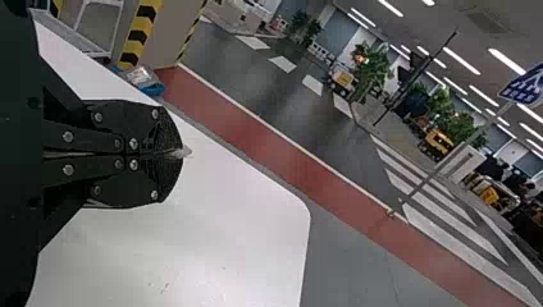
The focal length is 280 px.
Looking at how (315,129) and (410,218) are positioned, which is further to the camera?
(315,129)

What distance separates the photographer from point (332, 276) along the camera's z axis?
65.49 inches

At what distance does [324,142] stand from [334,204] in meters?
1.440

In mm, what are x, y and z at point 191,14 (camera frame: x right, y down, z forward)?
(-764, -1248, 2504)

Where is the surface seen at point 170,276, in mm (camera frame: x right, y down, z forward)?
(-96, 114, 252)

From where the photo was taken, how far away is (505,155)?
30.097ft

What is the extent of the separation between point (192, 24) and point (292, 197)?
2.650 m

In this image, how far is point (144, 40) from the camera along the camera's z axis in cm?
208.5

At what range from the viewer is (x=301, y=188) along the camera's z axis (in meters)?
2.346

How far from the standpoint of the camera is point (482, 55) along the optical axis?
5.975m

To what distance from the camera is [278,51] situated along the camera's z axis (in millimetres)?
8351

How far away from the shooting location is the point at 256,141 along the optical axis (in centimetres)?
257.7

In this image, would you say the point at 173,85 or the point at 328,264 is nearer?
the point at 328,264

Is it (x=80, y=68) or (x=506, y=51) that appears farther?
(x=506, y=51)

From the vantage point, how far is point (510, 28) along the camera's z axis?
13.391ft

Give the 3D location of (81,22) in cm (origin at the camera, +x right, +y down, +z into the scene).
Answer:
(-144.8, -96.9, 205.1)

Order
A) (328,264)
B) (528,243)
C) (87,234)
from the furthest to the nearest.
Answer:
1. (528,243)
2. (328,264)
3. (87,234)

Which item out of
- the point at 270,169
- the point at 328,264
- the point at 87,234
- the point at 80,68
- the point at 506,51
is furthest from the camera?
the point at 506,51

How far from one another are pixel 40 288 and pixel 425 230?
371.8 cm

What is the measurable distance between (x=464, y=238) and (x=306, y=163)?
9.238ft

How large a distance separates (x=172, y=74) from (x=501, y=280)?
4478mm

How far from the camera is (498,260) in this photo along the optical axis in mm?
4022

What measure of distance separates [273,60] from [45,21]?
16.828 ft
